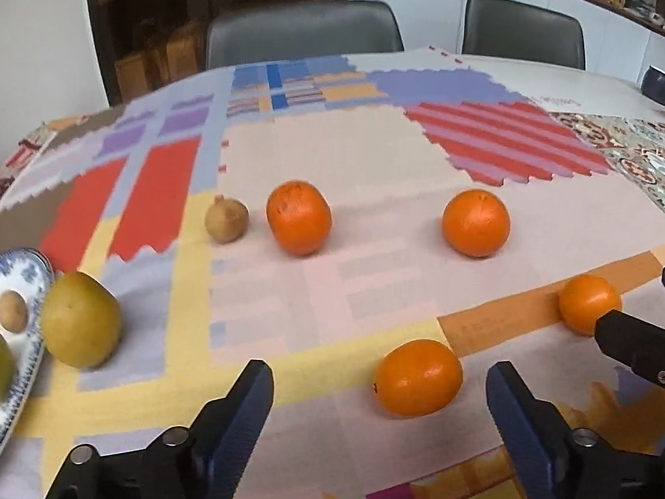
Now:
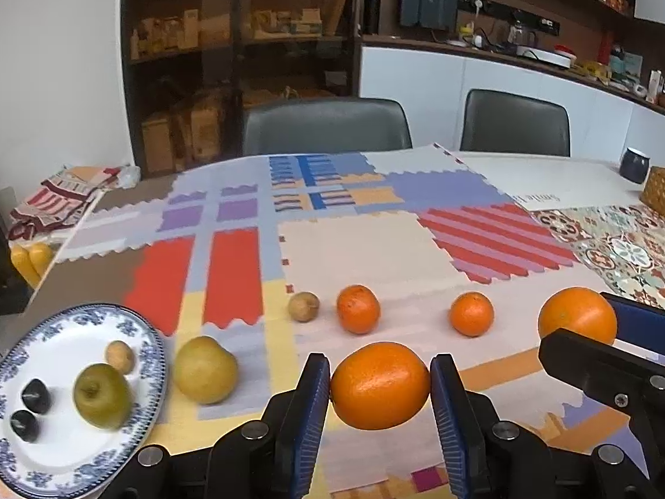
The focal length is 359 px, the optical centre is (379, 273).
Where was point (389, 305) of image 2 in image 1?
[351, 213]
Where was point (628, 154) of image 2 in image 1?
[651, 72]
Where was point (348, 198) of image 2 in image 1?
[318, 96]
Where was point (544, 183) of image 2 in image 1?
[561, 89]
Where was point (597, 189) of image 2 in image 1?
[620, 102]
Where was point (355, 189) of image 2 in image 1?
[329, 87]
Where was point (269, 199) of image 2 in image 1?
[223, 105]
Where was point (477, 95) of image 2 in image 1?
[479, 1]
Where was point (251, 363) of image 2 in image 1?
[146, 306]
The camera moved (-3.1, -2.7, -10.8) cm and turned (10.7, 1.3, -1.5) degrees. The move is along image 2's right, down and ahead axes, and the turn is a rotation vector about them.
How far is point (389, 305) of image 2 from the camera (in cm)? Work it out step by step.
Same point in image 1: (351, 213)
Lens distortion: small
With the camera's turn undone = (351, 213) rotated by (-10.7, -1.3, 1.5) degrees = (344, 280)
Parallax in x = 344 - 389 = -45 px
Pixels from centre = 344 - 379 = -35 px
Depth = (focal length × move right - pixels from centre × move ahead) / parallax = (359 × (-3.1) - (-35) × (-10.8)) / (-45) = (-1112.9 - 378) / (-45) = -1490.9 / (-45) = 33.1 cm
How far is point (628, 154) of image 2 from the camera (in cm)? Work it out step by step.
Same point in image 1: (651, 72)
Lens distortion: too large to triangulate
Depth ≈ 79.3 cm
